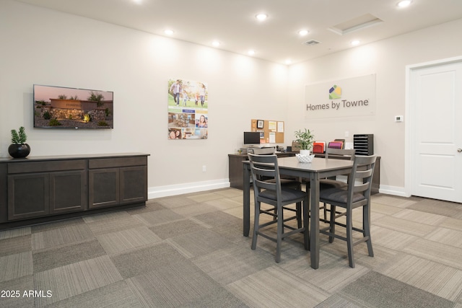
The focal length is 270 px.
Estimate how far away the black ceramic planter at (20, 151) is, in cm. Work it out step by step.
Opposite edges: (8, 151), (30, 150)
Real span: about 28.9 cm
Span in pixels = sqrt((30 - 8)^2 + (151 - 150)^2) = 22 px
Depth = focal length * real span / span in pixels = 270 * 28.9 / 22 = 354.7 cm
